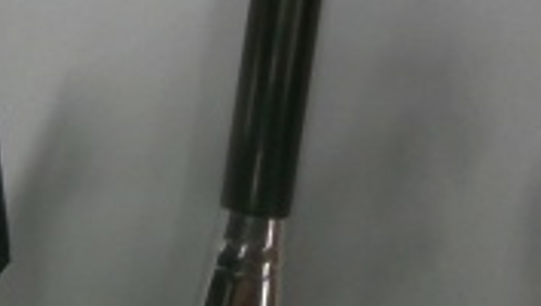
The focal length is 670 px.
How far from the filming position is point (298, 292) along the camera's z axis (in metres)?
0.122

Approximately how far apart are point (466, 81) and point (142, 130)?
0.193 ft

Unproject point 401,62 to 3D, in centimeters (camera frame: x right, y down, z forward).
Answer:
(2.3, -1.6, 12.0)

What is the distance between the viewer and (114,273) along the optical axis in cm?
11.9

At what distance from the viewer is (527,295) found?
0.127 m

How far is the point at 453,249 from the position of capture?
0.125 m

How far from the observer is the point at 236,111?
0.108 m

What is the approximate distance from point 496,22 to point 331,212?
45 mm

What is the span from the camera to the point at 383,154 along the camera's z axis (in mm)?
122

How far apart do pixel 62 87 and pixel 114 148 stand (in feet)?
0.046

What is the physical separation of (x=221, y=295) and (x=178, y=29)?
0.046m

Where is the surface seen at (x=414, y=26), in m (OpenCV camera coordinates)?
(0.026, -0.023, 0.120)

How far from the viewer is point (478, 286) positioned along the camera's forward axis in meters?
0.126

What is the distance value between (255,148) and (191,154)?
0.055ft

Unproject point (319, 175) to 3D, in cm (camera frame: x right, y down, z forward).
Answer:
(0.9, 0.4, 12.1)

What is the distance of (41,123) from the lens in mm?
115

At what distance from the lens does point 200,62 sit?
11.7cm
